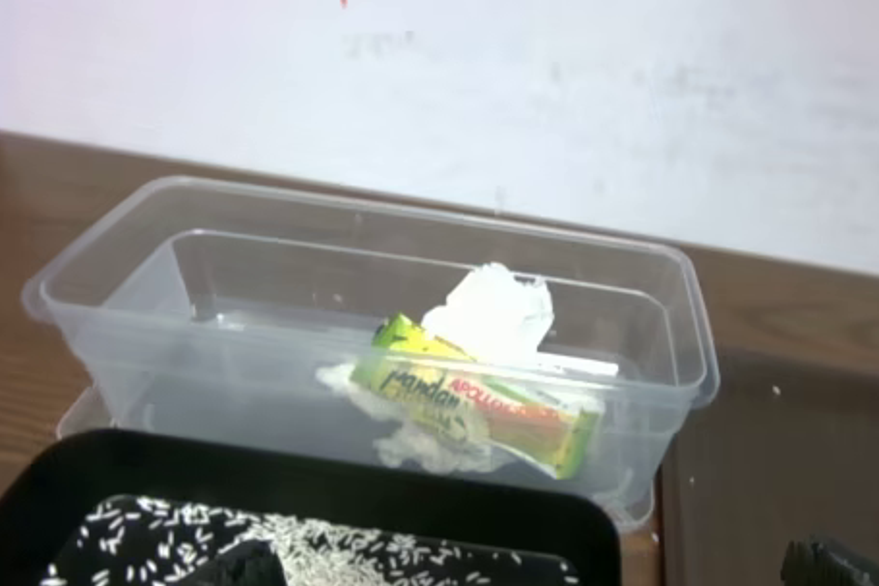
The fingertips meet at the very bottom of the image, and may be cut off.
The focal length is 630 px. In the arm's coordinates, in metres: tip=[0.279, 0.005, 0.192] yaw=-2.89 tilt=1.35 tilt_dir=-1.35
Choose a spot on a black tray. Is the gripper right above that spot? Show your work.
Black tray: at (111, 463)
Going straight down, the gripper lands: below the picture
Error right in the picture: about -0.182 m
Error up in the picture: about 0.151 m
Picture right, in the arm's axes = (cos(yaw), sin(yaw)) = (cos(-2.89), sin(-2.89)) = (-0.969, -0.249)
Picture up, in the arm's axes = (-sin(yaw), cos(yaw)) = (0.249, -0.969)
Move = error right * picture right + error up * picture up = -0.182 * (-0.969, -0.249) + 0.151 * (0.249, -0.969) = (0.214, -0.101) m
Target = tip + move = (0.279, 0.005) + (0.214, -0.101) = (0.493, -0.096) m
Length of the move = sqrt(0.214^2 + (-0.101)^2) = 0.237 m
Lined up (within 0.02 m)? 0.237 >= 0.02, so no
